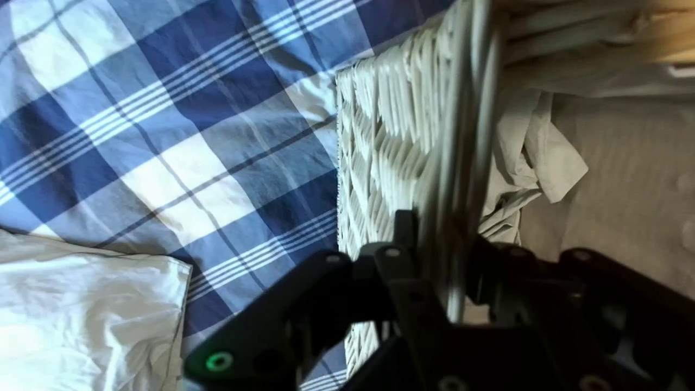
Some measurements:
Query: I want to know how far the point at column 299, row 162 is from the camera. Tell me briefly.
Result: Close to 665 millimetres.
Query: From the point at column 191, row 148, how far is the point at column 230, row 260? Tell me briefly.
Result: Approximately 216 millimetres.
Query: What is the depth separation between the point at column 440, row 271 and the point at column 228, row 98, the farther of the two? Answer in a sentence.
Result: The point at column 228, row 98 sits 474 millimetres further back.
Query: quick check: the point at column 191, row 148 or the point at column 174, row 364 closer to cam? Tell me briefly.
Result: Looks like the point at column 191, row 148.
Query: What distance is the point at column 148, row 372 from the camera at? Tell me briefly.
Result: About 754 millimetres from the camera.
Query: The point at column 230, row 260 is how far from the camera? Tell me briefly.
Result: Looks like 728 millimetres.
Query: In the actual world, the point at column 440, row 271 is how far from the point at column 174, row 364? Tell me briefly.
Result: About 832 millimetres apart.
